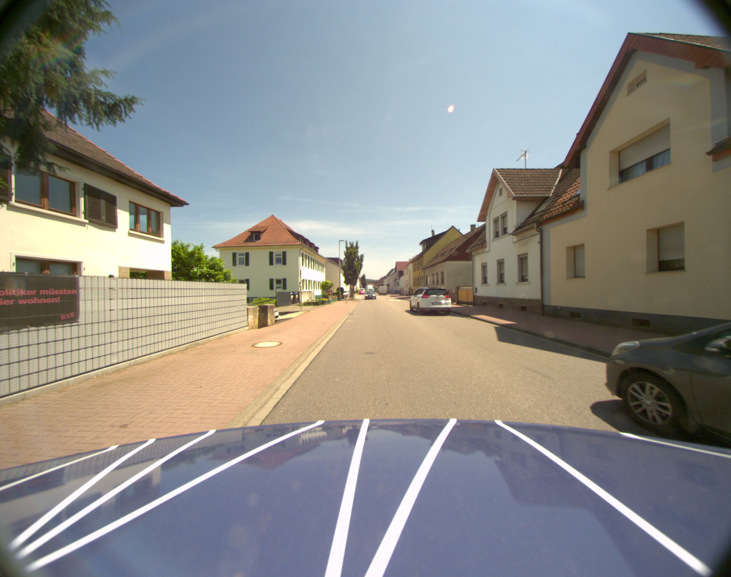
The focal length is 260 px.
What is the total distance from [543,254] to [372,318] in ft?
29.7

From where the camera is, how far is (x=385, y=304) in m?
26.3

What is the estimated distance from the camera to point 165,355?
5985mm

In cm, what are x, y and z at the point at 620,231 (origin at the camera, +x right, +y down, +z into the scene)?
(835, -198, 844)

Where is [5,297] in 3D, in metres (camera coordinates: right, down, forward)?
(-4.74, 0.08, 3.36)

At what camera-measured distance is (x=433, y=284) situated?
34.9 m

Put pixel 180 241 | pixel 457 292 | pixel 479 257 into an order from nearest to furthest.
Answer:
pixel 180 241, pixel 479 257, pixel 457 292

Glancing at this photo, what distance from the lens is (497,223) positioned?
56.9 feet

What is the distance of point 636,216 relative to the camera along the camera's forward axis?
796 centimetres

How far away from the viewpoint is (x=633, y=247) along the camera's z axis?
8044 millimetres

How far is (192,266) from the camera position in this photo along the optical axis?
15627mm

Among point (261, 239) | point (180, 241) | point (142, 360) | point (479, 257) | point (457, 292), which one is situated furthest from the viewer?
point (261, 239)

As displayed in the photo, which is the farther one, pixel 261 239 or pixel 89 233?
pixel 261 239

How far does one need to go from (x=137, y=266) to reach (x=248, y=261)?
2469 cm

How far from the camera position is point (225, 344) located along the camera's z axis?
7.67 meters

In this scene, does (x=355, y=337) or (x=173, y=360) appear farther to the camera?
(x=355, y=337)

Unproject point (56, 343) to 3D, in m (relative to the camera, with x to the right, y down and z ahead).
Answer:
(-4.72, 0.79, 3.91)

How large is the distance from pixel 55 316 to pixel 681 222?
13.6 m

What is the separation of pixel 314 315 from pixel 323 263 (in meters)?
35.2

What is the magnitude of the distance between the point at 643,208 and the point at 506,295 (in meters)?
8.72

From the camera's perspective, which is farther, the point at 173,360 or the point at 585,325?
the point at 585,325

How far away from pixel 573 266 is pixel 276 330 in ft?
41.5

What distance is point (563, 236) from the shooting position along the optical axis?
11.0 meters
